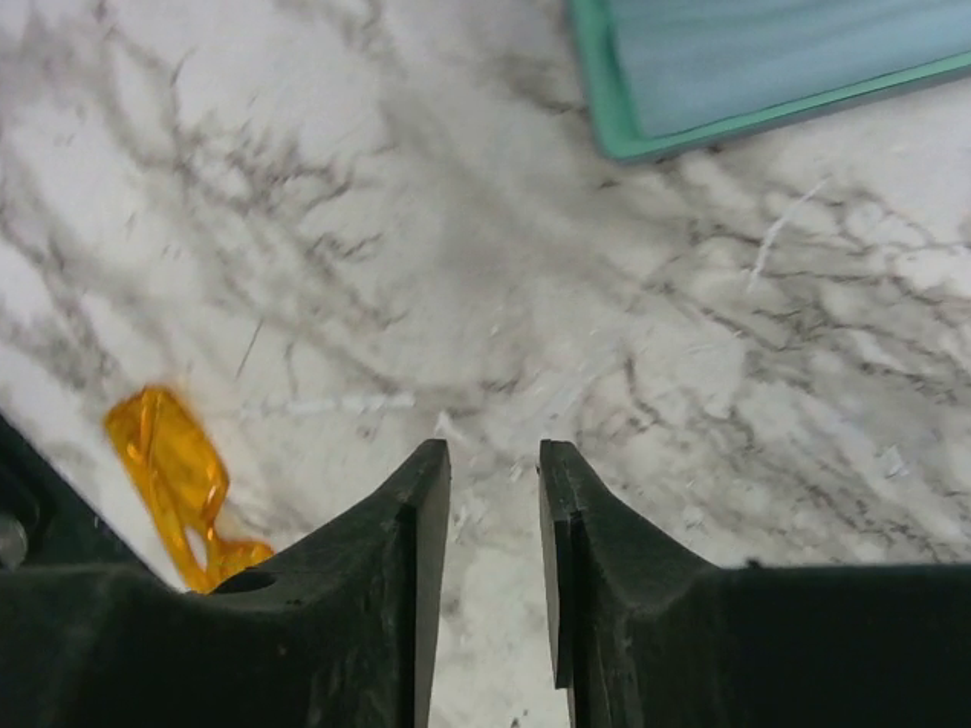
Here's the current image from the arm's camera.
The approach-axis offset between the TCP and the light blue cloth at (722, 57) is 13 centimetres.
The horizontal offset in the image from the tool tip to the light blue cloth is 7 centimetres to the right.
